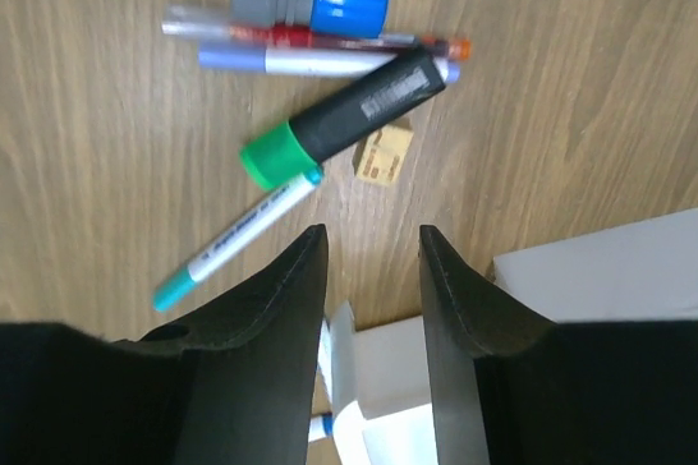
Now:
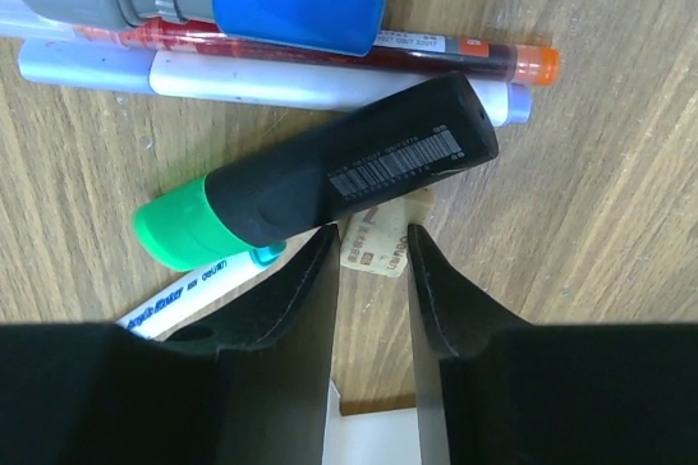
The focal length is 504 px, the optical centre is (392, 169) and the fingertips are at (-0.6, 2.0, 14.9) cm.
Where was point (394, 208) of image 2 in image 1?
[391, 135]
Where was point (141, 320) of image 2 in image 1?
[225, 240]
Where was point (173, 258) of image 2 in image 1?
[263, 179]
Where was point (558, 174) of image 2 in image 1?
[481, 119]
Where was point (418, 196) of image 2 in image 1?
[404, 127]
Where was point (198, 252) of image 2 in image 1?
[280, 170]
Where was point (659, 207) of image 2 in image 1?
[542, 140]
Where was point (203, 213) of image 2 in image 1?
[287, 140]
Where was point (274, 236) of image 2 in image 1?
[327, 151]
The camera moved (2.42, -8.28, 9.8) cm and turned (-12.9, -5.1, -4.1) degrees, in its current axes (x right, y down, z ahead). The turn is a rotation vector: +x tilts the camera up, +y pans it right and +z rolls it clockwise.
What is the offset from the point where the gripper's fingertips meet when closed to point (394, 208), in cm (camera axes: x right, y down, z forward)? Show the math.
Match in image 1: (391, 135)
Lens distortion: small
With the camera's turn undone = (391, 135) rotated by (12.9, 5.1, 4.1) degrees = (444, 19)
Shift in y = 19 - 208 = -189 px
Pixels from centre = 19 - 169 = -150 px
Depth = (focal length * move down - pixels from centre * move ahead) / shift = (504 * (-8.28) - (-150) * 9.8) / (-189) = (-4173.12 - (-1470)) / (-189) = -2703.12 / (-189) = 14.3 cm
Right of the camera = (x - centre x) * depth / focal length = (394 - 392) * 14.3 / 504 = 0.1 cm
Down from the camera = (y - centre y) * depth / focal length = (208 - 169) * 14.3 / 504 = 1.1 cm
Offset = (right, down, depth) - fingertips = (0.1, 1.1, 14.3) - (-0.6, 2.0, 14.9) = (0.7, -0.9, -0.6) cm
If I closed now, would that point be between the fingertips? maybe
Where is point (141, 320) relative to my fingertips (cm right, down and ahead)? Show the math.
Match in image 1: (225, 240)
Lens distortion: small
With the camera's turn undone = (225, 240) rotated by (12.9, 5.1, 4.1) degrees = (274, 115)
Shift in y = 115 - 320 = -205 px
Pixels from centre = 115 - 169 = -54 px
Depth = (focal length * move down - pixels from centre * move ahead) / shift = (504 * (-8.28) - (-54) * 9.8) / (-205) = (-4173.12 - (-529.2)) / (-205) = -3643.92 / (-205) = 17.8 cm
Right of the camera ~ -9.0 cm
Down from the camera ~ 5.4 cm
Offset = (right, down, depth) - fingertips = (-9.0, 5.4, 17.8) - (-0.6, 2.0, 14.9) = (-8.4, 3.4, 2.9) cm
If I closed now, would that point be between the fingertips? no
